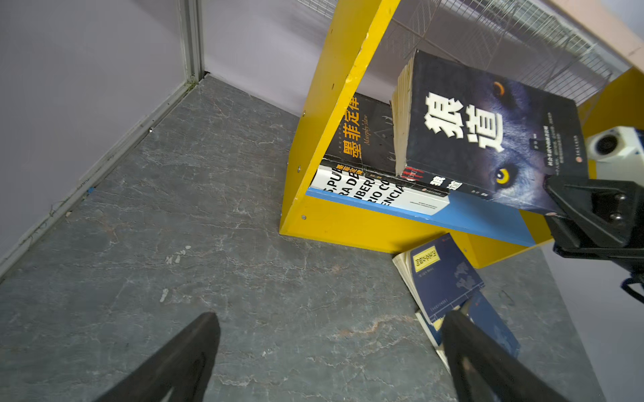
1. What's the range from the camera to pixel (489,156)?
Looks like 236 mm.
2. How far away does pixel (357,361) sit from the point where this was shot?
The camera is 363 mm from pixel (357,361).
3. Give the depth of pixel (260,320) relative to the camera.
343 mm or so.
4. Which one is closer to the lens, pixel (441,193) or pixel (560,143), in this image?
Pixel (560,143), I think.
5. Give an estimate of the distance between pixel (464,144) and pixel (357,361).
I get 338 mm.
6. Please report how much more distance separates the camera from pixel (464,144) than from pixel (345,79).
Around 35 mm, I think.
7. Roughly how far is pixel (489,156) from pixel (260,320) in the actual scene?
Somewhere around 362 mm.
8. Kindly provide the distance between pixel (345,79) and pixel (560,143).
Around 260 mm, point to point.
